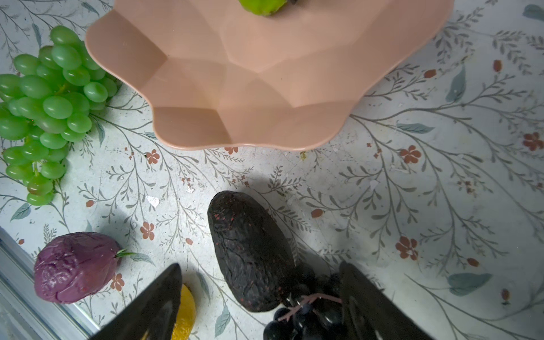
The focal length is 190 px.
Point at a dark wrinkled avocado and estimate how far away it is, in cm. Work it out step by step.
Pixel: (250, 244)
Edges: (217, 260), (285, 238)
Size in pixels = √((285 - 217)² + (260 - 238)²) = 71 px
Physical size ≈ 5.3 cm
Depth = focal length × physical size / size in pixels = 190 × 5.3 / 71 = 14.2 cm
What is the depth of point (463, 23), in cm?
16.4
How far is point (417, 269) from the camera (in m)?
0.163
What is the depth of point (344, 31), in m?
0.157
